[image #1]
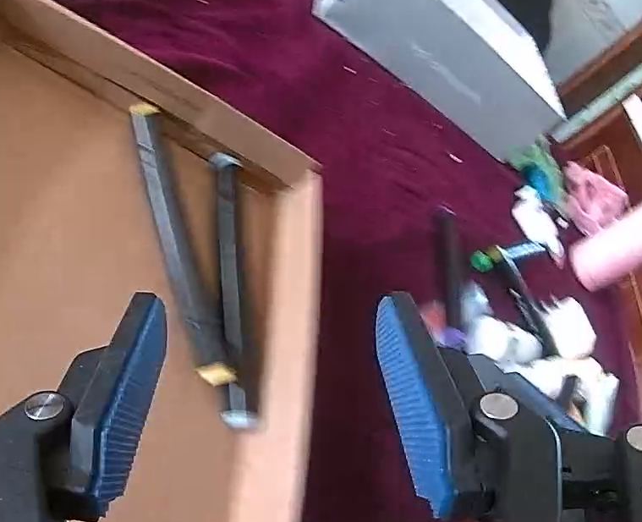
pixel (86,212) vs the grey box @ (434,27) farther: grey box @ (434,27)
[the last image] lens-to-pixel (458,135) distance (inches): 21.0
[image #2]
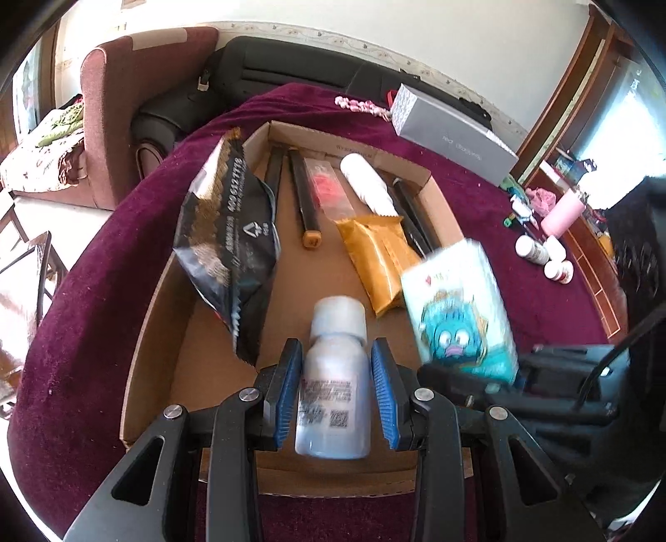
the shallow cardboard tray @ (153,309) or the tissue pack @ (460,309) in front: shallow cardboard tray
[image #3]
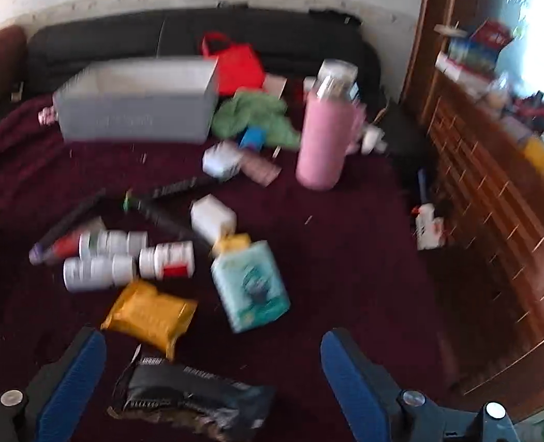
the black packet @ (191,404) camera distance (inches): 7.9
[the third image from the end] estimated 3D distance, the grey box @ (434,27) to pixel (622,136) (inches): 47.8
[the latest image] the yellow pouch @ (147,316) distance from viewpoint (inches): 10.2
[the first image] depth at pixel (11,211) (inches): 7.5
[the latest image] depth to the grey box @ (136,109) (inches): 17.7
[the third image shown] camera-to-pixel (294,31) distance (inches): 50.0
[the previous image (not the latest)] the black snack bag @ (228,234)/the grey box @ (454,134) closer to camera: black snack bag
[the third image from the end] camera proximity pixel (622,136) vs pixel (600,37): pixel (622,136)
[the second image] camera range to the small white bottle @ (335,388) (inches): 3.9
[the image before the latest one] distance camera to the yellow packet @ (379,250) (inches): 6.4
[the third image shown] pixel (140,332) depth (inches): 9.9
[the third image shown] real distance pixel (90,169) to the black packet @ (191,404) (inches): 15.3
